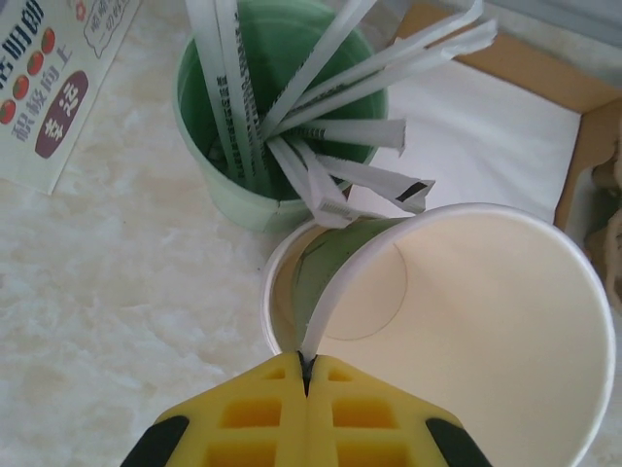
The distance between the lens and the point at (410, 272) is 18.3 centimetres.
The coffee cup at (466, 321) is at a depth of 15.0 centimetres.
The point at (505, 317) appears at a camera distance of 13.2 centimetres.
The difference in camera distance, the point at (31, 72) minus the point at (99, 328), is -7.3 centimetres.
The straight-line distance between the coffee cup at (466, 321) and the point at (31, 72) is 28.1 centimetres.
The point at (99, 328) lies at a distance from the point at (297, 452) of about 30.2 centimetres.
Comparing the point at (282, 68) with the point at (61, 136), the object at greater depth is the point at (61, 136).
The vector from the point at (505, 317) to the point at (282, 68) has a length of 19.8 centimetres.
